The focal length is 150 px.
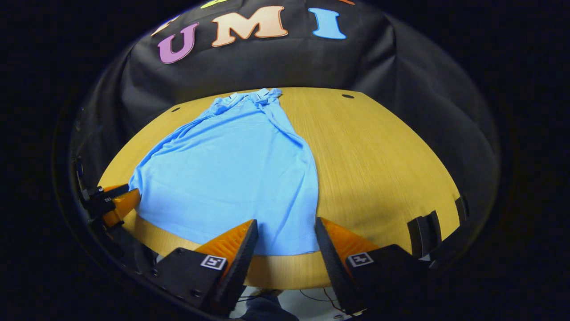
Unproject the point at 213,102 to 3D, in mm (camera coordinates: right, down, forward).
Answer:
(-286, -278, 468)

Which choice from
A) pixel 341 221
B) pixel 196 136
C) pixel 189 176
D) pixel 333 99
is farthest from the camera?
pixel 333 99

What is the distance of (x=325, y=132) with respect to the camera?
0.277 metres

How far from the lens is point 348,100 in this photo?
0.449 m

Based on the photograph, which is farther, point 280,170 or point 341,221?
point 280,170

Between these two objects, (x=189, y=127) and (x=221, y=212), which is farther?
(x=189, y=127)

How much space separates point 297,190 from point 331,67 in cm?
69.5

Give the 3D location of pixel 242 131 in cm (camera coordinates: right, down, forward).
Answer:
(-9.5, -8.1, 29.6)

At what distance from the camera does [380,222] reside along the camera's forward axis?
0.133 m

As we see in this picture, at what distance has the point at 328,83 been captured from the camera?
1.939ft

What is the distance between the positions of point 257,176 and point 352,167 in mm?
146

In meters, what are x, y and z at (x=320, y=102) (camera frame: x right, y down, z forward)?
(0.117, -0.229, 0.419)

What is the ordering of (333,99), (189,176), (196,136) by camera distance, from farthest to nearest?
1. (333,99)
2. (196,136)
3. (189,176)

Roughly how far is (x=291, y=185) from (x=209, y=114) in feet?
1.214

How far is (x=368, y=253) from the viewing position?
0.061m

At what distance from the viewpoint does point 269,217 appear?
15.4 cm

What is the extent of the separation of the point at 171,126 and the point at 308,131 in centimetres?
47.3

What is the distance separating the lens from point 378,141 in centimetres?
25.2

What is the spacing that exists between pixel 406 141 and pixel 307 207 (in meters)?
0.321

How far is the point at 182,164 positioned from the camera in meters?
0.225

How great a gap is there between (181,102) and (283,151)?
80.7 cm

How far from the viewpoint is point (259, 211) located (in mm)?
161
